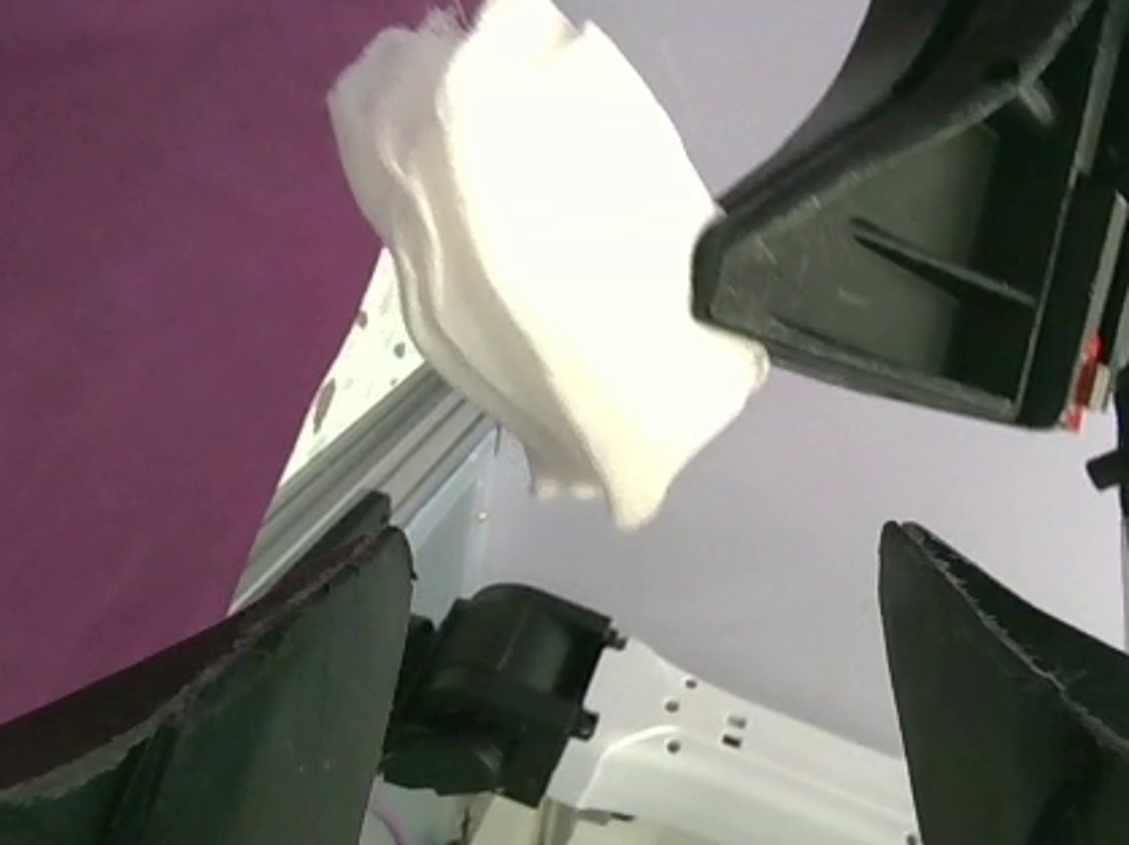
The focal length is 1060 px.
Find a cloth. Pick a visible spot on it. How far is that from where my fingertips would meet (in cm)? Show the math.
Where the fingertips would meet: pixel (645, 539), depth ≈ 14.8 cm
Cloth: pixel (519, 168), depth ≈ 12.8 cm
Ahead = object depth − fingertip depth = 12.8 − 14.8 = -2.0 cm
Right of the fingertips ≈ -1.4 cm
Down from the fingertips ≈ -4.8 cm
Distance = √(ahead² + right² + down²) = √((-2.0)² + (-1.4)² + (-4.8)²) = 5.4 cm
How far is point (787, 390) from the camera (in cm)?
71.4
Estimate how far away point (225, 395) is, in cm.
39.4
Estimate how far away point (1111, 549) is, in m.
0.709
